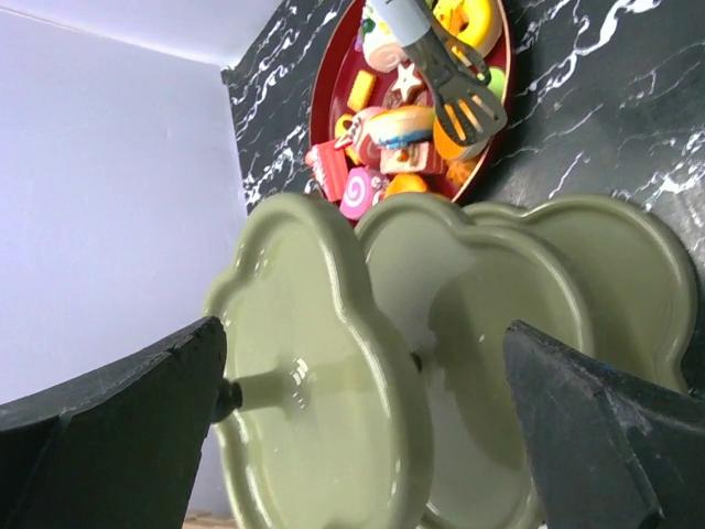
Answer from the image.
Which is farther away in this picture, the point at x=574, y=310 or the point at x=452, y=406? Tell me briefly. The point at x=452, y=406, I'd say.
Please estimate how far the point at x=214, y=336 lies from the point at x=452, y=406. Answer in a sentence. The distance is about 21.2 centimeters.
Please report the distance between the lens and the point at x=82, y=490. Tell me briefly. 7.7 centimeters from the camera.
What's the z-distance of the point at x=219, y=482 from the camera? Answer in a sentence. The depth is 67.8 centimeters.
